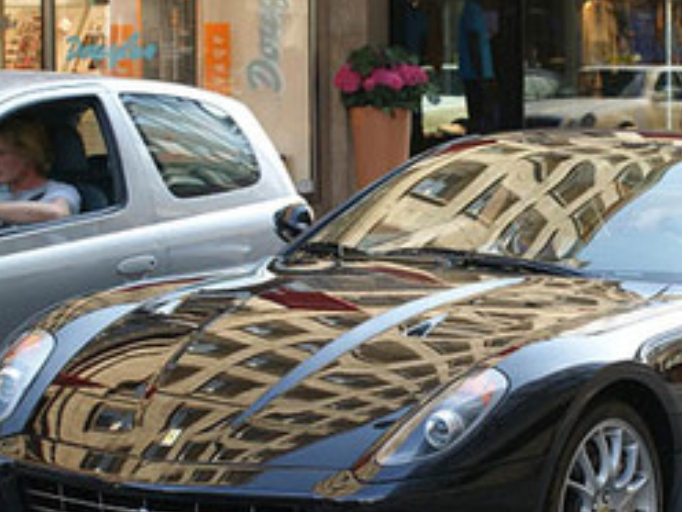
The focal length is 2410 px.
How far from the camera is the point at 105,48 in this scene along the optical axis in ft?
63.2

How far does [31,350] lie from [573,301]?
1709 mm

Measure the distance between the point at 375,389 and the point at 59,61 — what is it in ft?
40.9

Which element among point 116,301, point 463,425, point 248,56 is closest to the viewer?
point 463,425

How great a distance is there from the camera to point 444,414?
6753 mm

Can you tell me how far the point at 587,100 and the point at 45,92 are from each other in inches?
576

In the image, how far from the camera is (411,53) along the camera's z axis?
21.2m

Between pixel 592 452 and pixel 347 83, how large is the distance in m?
13.8

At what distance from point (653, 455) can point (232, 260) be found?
3763mm

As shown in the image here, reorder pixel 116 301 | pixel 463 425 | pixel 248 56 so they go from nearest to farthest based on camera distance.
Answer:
pixel 463 425
pixel 116 301
pixel 248 56

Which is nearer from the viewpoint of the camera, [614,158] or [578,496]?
[578,496]

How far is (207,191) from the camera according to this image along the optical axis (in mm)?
10877

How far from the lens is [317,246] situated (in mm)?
8668

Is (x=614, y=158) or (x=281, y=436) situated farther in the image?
(x=614, y=158)

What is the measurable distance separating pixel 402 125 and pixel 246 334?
45.1 feet

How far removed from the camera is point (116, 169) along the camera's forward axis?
34.4ft

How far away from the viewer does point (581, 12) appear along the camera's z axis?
24251mm

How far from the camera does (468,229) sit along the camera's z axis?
840 centimetres

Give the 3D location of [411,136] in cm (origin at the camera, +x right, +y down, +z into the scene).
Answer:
(64, -109, 2201)

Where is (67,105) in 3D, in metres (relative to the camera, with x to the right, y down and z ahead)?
(-1.16, -0.64, 10.44)

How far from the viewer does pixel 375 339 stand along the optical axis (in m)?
7.23

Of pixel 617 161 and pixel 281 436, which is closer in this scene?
pixel 281 436

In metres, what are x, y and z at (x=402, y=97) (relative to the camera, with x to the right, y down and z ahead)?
(0.53, -1.36, 20.79)
